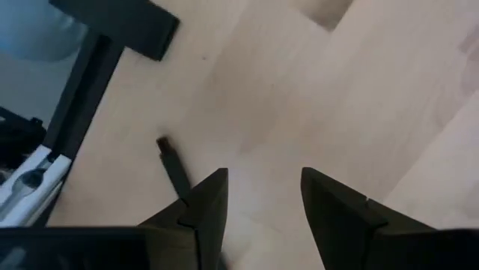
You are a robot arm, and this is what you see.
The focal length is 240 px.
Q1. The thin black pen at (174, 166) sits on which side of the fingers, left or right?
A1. left

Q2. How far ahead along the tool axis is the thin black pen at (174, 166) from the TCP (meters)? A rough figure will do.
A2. 0.04

